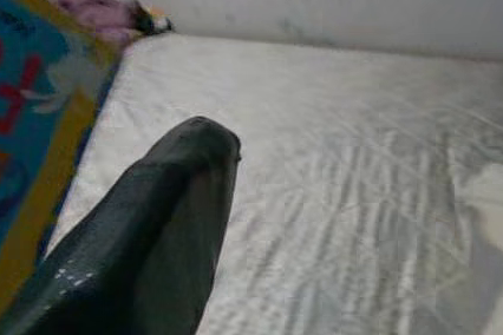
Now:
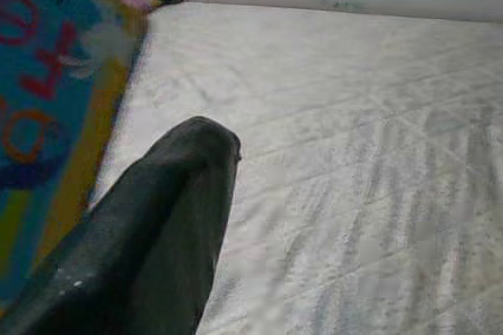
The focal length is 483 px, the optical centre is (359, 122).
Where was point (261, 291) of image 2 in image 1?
[243, 285]
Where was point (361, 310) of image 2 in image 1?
[333, 299]
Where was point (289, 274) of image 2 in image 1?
[269, 270]
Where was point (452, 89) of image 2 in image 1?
[415, 115]
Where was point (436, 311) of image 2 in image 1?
[398, 300]
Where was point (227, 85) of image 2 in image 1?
[208, 109]
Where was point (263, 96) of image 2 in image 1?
[242, 119]
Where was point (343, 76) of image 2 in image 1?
[316, 103]
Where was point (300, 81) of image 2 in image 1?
[276, 107]
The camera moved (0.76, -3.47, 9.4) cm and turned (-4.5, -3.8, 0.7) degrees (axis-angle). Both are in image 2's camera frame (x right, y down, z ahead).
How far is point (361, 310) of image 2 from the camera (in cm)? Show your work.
Same point in image 1: (333, 299)
Lens distortion: small
Without the rotation = (333, 299) rotated by (4.5, 3.8, -0.7) degrees = (367, 257)
Parallax in y = 257 - 310 = -53 px
Pixels from centre = 257 - 122 = 135 px
Depth = (focal length * move down - pixels from centre * move ahead) / parallax = (483 * (-3.47) - 135 * 9.4) / (-53) = (-1676.01 - 1269) / (-53) = -2945.01 / (-53) = 55.6 cm
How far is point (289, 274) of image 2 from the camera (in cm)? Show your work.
Same point in image 1: (269, 270)
Lens distortion: small
Without the rotation = (269, 270) rotated by (4.5, 3.8, -0.7) degrees = (305, 229)
Parallax in y = 229 - 274 = -45 px
Pixels from centre = 229 - 122 = 107 px
Depth = (focal length * move down - pixels from centre * move ahead) / parallax = (483 * (-3.47) - 107 * 9.4) / (-45) = (-1676.01 - 1005.8) / (-45) = -2681.81 / (-45) = 59.6 cm
